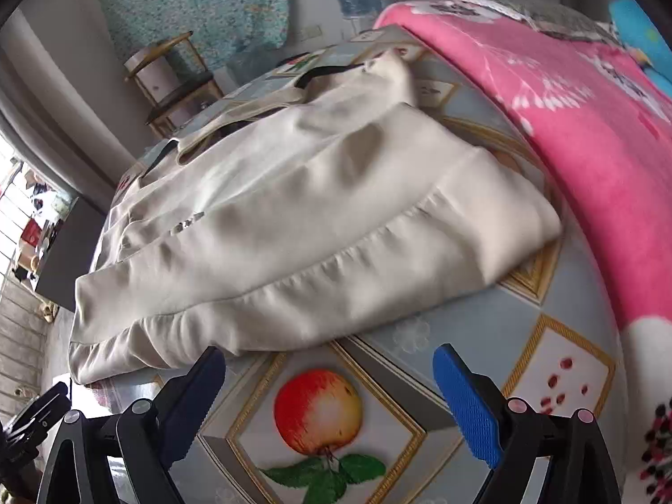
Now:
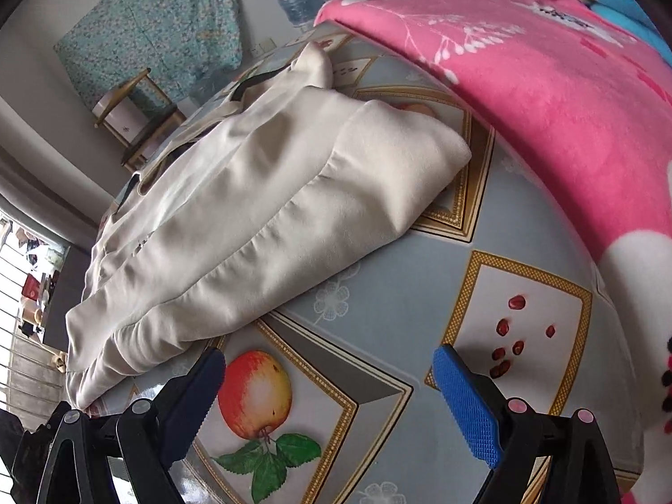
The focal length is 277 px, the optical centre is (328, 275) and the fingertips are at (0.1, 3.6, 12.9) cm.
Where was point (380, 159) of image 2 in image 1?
[484, 212]
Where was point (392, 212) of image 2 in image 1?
[485, 265]
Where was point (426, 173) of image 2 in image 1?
[523, 238]
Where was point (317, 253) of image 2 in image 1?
[413, 289]
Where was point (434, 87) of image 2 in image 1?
[516, 137]
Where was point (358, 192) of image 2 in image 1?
[457, 237]
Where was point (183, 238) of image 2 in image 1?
[244, 233]
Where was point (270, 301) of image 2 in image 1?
[357, 326]
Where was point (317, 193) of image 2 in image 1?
[416, 227]
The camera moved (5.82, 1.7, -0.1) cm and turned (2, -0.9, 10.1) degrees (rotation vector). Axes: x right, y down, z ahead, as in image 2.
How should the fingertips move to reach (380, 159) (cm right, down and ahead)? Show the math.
Same point in image 1: (484, 212)
Lens distortion: too large to triangulate
Depth by eye ≈ 14.5 cm
Right of the camera ≈ 2.9 cm
Down from the camera ≈ -6.6 cm
From the fingertips = (right, down, depth) - fingertips = (2.9, -6.6, 14.5) - (0.1, 3.6, 12.9) = (2.8, -10.2, 1.6) cm
Between the fingers? no
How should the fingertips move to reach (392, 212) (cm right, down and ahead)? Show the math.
Same point in image 1: (485, 265)
Lens distortion: too large to triangulate
Depth by eye ≈ 14.8 cm
Right of the camera ≈ 3.6 cm
Down from the camera ≈ -3.5 cm
From the fingertips = (right, down, depth) - fingertips = (3.6, -3.5, 14.8) - (0.1, 3.6, 12.9) = (3.5, -7.1, 1.9) cm
Between the fingers? no
